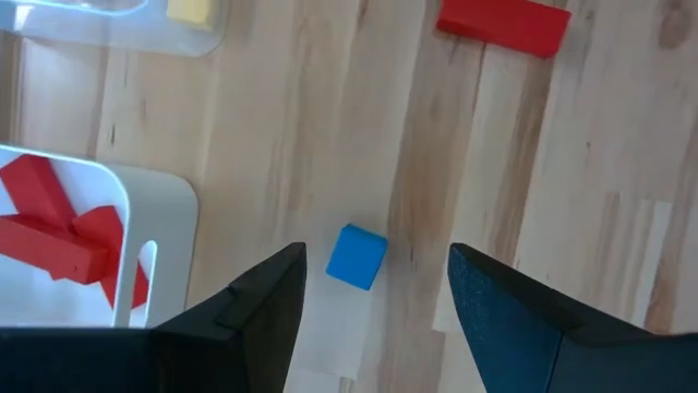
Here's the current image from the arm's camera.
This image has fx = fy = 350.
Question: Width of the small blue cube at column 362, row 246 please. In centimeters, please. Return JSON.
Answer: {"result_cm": 2.9}

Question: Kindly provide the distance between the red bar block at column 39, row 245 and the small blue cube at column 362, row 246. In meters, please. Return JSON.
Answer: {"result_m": 0.219}

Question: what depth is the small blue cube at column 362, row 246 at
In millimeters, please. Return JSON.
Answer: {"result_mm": 217}

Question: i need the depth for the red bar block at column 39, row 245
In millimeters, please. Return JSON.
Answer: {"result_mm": 237}

